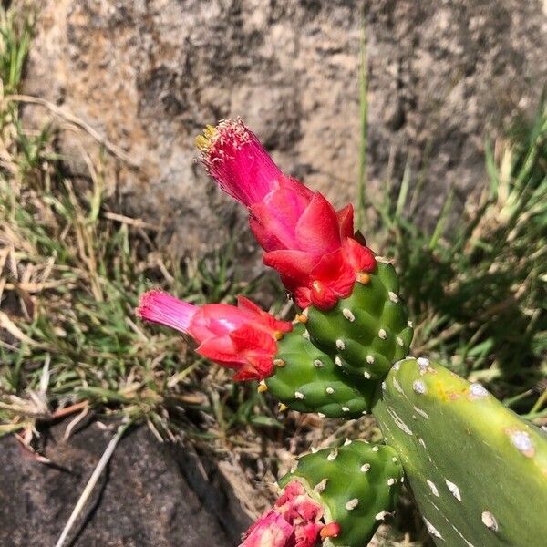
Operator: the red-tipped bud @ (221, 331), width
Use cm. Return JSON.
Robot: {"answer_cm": 2.0}
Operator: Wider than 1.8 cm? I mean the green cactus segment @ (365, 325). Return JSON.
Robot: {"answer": true}
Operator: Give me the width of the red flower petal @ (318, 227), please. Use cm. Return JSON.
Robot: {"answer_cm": 1.2}
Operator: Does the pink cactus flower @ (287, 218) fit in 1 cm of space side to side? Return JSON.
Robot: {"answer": false}
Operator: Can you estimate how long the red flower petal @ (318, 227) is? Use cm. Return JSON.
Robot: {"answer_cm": 1.6}
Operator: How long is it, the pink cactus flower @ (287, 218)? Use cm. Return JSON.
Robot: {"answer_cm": 5.9}
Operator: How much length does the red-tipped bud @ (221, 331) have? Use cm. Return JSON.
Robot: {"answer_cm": 4.1}
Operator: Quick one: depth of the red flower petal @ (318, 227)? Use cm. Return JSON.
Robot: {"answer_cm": 31.4}
